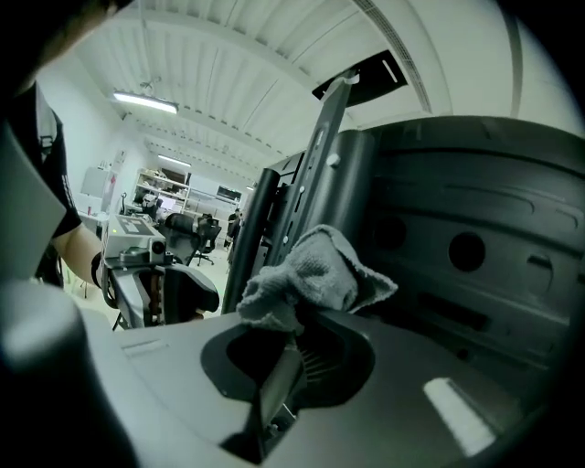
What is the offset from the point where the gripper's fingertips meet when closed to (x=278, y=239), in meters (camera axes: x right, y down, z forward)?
(-0.020, -0.046, 0.139)

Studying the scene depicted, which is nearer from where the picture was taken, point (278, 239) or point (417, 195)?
point (417, 195)

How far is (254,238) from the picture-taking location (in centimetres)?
28.7

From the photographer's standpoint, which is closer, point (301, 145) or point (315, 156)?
point (315, 156)

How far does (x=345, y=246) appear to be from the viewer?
0.341ft

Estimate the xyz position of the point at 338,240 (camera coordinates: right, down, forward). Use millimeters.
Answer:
(35, 4, 104)

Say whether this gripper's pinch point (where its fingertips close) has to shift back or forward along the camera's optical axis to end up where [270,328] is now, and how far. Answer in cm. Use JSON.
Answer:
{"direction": "back", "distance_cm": 3.4}

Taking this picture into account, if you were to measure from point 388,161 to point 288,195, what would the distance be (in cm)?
19.4

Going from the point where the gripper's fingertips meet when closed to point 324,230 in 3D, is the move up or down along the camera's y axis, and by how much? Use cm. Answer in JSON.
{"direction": "up", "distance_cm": 5.7}

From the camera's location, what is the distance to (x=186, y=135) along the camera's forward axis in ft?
8.384

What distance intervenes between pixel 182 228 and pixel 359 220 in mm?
1596

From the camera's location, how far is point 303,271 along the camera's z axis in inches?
3.78

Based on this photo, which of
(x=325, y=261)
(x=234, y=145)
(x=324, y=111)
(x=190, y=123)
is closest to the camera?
(x=325, y=261)

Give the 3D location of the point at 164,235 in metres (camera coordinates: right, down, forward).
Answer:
(-1.331, -0.006, 1.118)

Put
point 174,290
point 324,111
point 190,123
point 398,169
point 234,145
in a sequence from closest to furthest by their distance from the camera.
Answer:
point 174,290 < point 398,169 < point 324,111 < point 190,123 < point 234,145

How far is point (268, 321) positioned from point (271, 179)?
0.899 feet

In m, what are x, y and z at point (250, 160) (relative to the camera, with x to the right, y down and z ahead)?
(-1.196, -2.123, 3.519)

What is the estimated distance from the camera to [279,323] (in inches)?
2.96

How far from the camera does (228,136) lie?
85.28 inches

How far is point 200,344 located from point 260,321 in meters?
0.035

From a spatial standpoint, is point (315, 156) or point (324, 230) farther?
point (315, 156)

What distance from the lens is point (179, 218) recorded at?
1.173 m

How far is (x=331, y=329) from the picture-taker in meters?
0.069

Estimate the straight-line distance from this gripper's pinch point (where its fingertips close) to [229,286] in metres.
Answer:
0.227

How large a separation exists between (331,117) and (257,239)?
28.3 centimetres

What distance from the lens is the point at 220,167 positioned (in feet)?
15.383

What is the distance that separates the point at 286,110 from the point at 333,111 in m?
1.953
